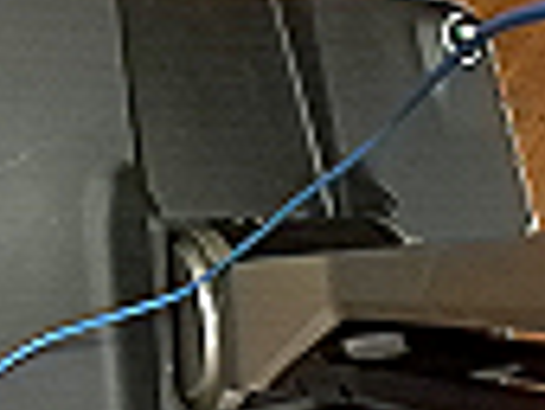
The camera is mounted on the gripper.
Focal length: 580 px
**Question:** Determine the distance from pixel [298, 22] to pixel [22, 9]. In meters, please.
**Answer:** 0.263 meters

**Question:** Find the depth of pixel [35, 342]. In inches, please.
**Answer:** 14.1 inches

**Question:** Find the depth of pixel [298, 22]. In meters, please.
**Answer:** 0.568 meters

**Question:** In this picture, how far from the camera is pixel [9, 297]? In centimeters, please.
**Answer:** 36.9 centimeters

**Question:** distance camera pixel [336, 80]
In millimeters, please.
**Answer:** 551 millimeters

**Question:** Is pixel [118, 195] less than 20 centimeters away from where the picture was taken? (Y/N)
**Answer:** N

